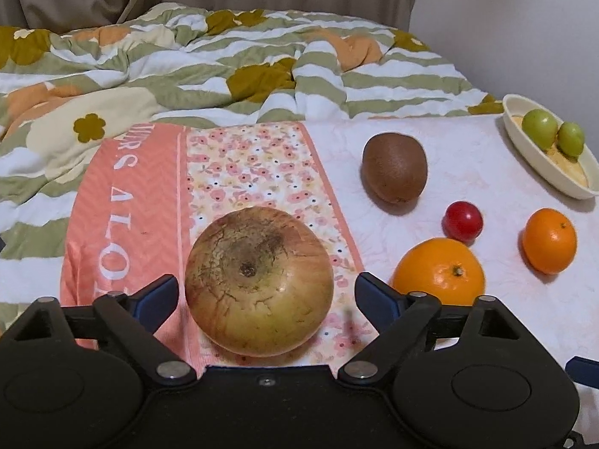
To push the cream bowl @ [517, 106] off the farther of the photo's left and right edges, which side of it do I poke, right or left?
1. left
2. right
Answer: 2.
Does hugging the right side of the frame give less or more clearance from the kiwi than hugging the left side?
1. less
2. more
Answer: 1.
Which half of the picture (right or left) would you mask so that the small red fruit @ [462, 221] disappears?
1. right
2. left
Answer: 1.
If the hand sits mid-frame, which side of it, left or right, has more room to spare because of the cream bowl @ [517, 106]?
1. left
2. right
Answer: 1.
